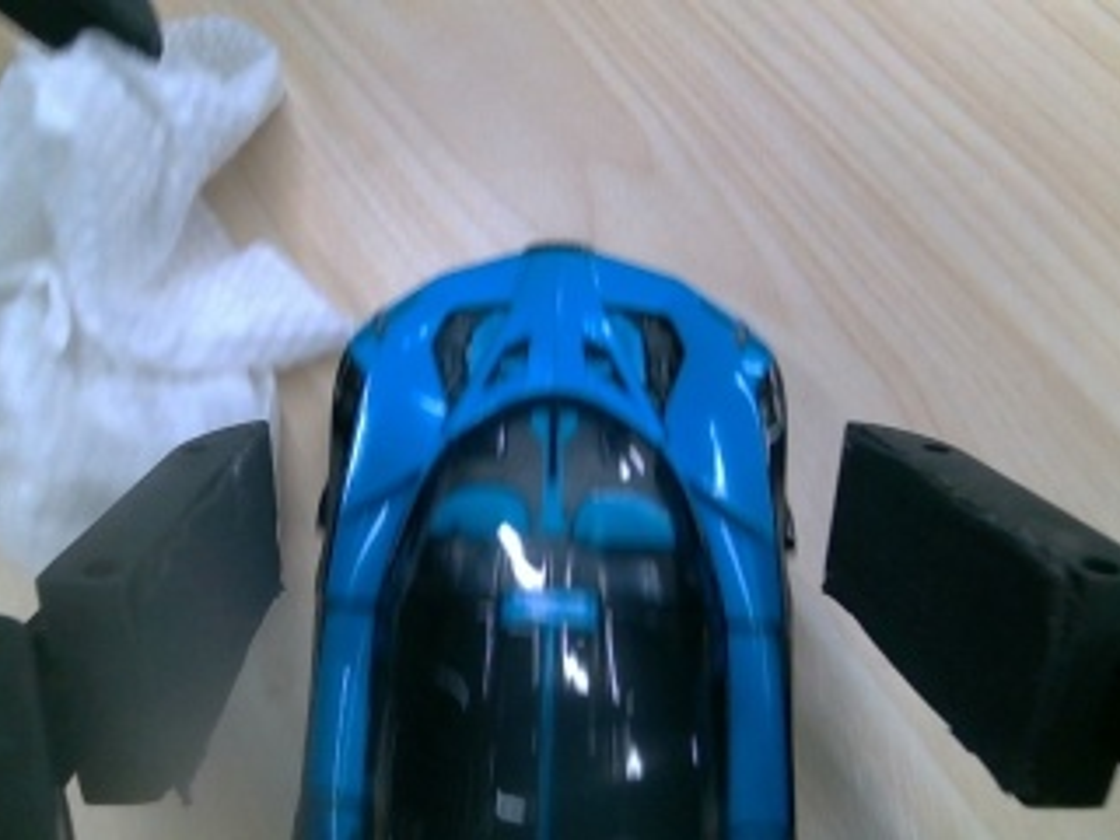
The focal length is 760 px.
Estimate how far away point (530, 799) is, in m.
0.084
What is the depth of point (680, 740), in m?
0.089
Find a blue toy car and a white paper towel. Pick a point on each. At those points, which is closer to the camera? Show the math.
Blue toy car: pixel (551, 680), depth ≈ 8.8 cm
White paper towel: pixel (47, 292), depth ≈ 12.3 cm
Depths: 8.8 < 12.3
Closer: blue toy car
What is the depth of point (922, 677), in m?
0.078
